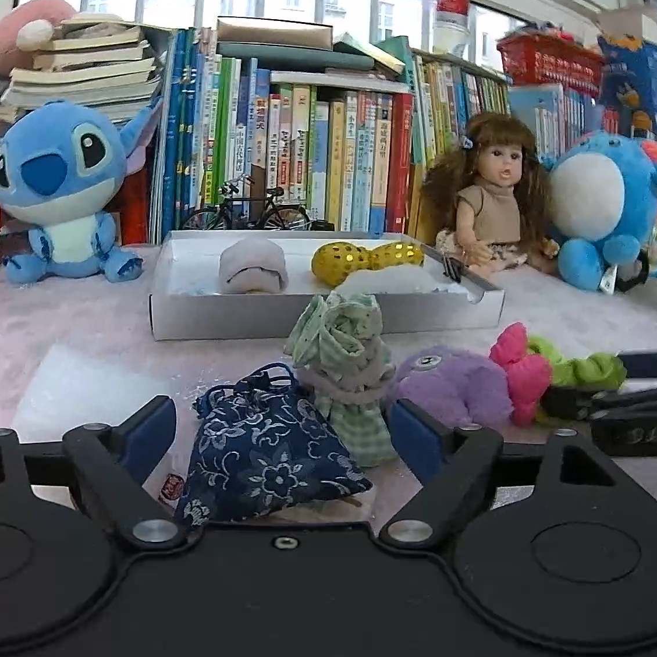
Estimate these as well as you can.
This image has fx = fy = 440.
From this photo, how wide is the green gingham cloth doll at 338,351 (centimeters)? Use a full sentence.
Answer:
The estimated width of the green gingham cloth doll at 338,351 is 4.1cm.
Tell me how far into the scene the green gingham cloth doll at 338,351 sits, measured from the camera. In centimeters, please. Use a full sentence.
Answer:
The camera is separated from the green gingham cloth doll at 338,351 by 18.5cm.
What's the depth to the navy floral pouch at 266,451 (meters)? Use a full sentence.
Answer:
Seen from the camera, the navy floral pouch at 266,451 lies at a depth of 0.160m.
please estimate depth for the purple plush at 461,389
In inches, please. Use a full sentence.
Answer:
The camera is separated from the purple plush at 461,389 by 8.6in.
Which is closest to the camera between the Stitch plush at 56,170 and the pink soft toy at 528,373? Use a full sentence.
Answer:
In this photo, of the Stitch plush at 56,170 and the pink soft toy at 528,373, the one closer to the camera is the pink soft toy.
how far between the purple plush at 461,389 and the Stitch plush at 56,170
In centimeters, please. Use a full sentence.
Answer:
The distance separating the purple plush at 461,389 and the Stitch plush at 56,170 is roughly 37.3cm.
